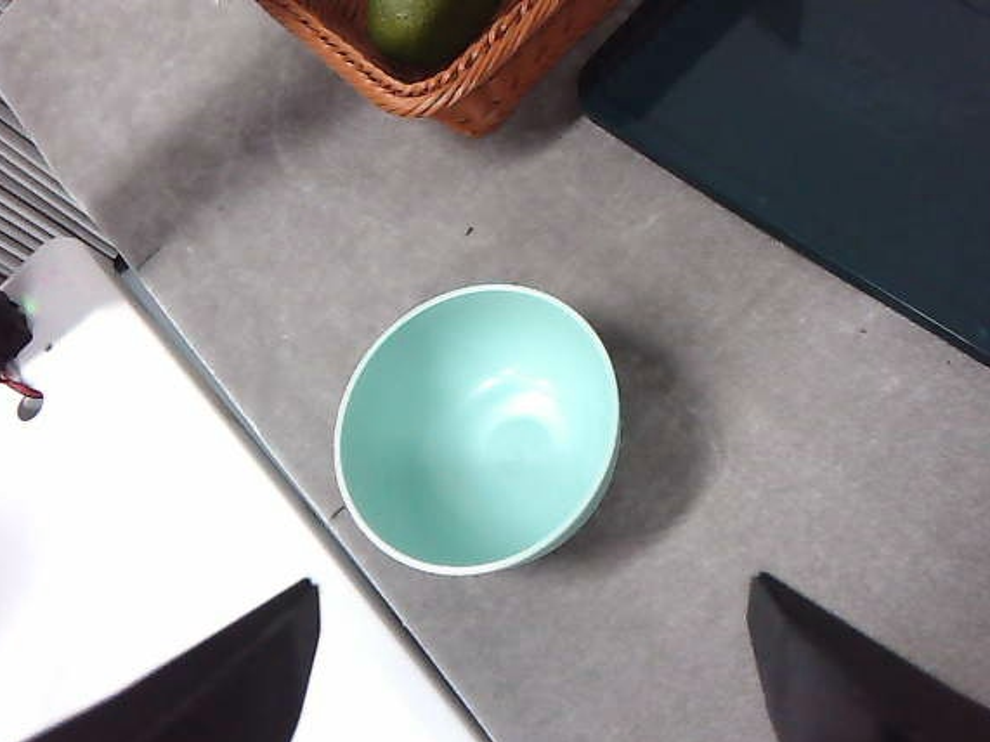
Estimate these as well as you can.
The basket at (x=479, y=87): how far in front of the fingers, along the direction the hand points in m? Answer in JSON.
Answer:
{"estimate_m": 0.306}
What is the projected distance from the fingertips to the bowl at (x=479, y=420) along the approach direction in m? Answer in JSON.
Answer:
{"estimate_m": 0.231}
Which direction and how far sideways to align the fingertips with the bowl in m? Answer in JSON. Count right as positive.
Answer:
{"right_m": -0.026}
